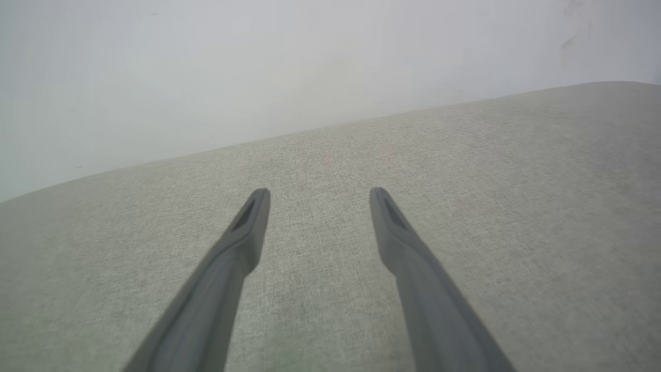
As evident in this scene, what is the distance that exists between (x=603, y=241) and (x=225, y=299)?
0.722 feet

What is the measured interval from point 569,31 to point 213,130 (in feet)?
2.733

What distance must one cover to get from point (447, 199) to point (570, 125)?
216mm

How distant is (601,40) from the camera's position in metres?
0.580

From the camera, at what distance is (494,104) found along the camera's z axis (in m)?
0.368

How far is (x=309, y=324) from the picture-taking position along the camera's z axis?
0.133m

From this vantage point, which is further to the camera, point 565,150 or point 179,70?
point 179,70

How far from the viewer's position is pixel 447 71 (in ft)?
1.814

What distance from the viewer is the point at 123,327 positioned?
14.0cm

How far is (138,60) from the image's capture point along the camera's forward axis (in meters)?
0.428

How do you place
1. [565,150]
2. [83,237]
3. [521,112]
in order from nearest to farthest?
[83,237] < [565,150] < [521,112]

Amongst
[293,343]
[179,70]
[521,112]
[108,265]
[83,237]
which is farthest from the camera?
[179,70]

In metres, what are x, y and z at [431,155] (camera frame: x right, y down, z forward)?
(0.101, -0.022, 0.254)

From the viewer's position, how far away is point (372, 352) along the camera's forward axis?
12.0cm

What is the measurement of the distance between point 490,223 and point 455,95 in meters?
0.507

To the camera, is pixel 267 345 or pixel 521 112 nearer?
pixel 267 345

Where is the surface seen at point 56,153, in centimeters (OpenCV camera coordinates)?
(-56.1, -4.9, 48.5)

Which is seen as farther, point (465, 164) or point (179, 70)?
point (179, 70)

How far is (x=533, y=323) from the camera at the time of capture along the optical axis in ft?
0.400

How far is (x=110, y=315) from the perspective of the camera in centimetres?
14.6

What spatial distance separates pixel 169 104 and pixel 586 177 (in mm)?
608

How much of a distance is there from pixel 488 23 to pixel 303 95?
41.1 cm

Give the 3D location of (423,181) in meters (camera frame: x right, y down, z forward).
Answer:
(0.081, 0.004, 0.220)
